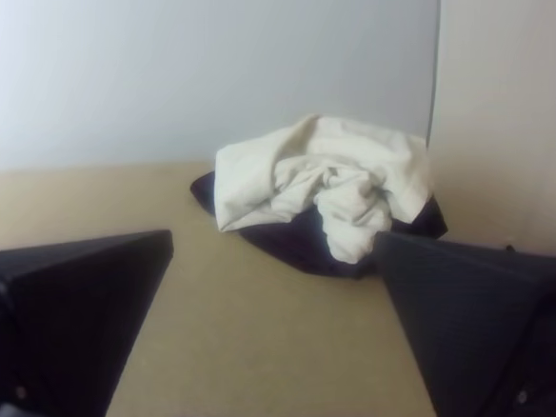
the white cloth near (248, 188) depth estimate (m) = 0.347
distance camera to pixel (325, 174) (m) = 0.315
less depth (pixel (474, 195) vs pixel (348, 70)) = pixel (348, 70)
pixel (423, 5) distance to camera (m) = 0.593
